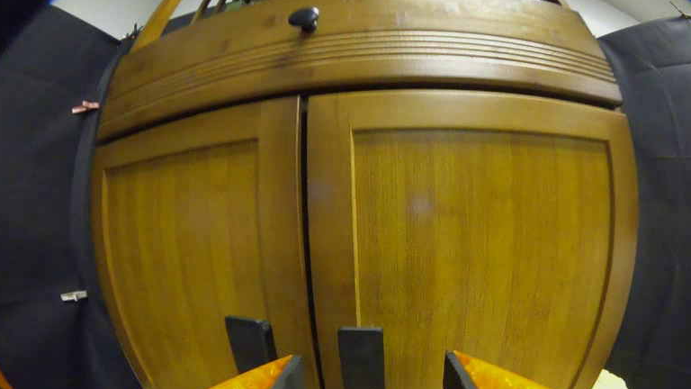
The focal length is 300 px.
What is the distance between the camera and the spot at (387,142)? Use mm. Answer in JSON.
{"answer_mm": 191}

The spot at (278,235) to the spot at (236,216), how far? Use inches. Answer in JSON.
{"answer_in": 1.5}

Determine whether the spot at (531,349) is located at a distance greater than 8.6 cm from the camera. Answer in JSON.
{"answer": true}

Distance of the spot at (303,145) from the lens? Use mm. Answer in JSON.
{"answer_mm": 203}

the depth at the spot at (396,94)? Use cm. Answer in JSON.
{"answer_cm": 19.1}

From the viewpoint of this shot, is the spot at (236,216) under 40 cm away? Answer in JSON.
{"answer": true}

